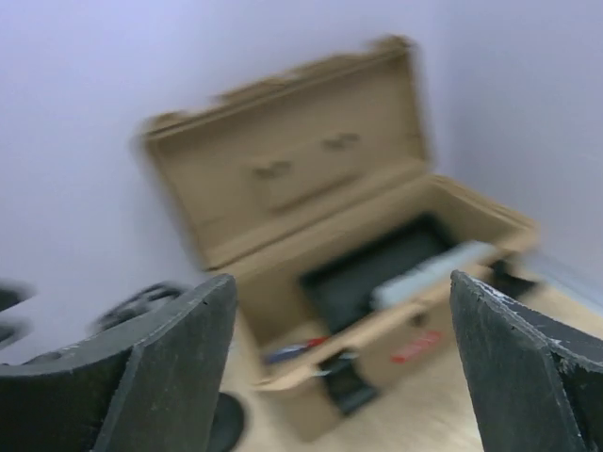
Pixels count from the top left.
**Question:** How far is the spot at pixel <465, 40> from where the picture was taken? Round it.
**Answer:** Around 65 centimetres.

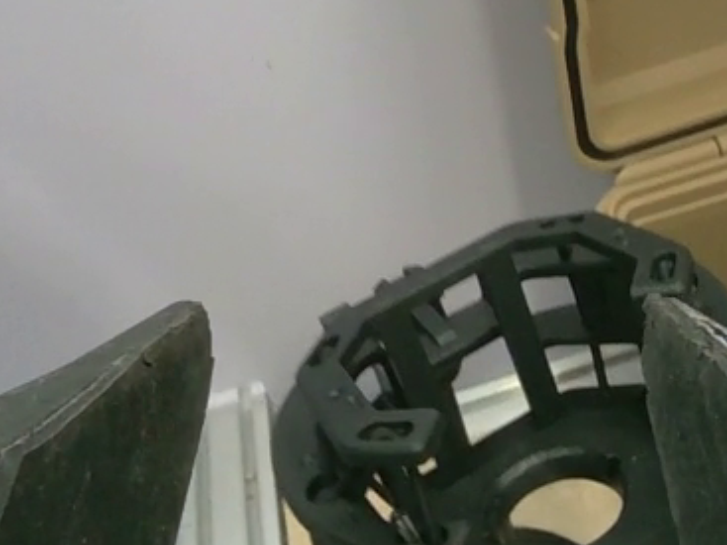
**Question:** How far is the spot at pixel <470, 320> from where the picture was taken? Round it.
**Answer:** Around 20 centimetres.

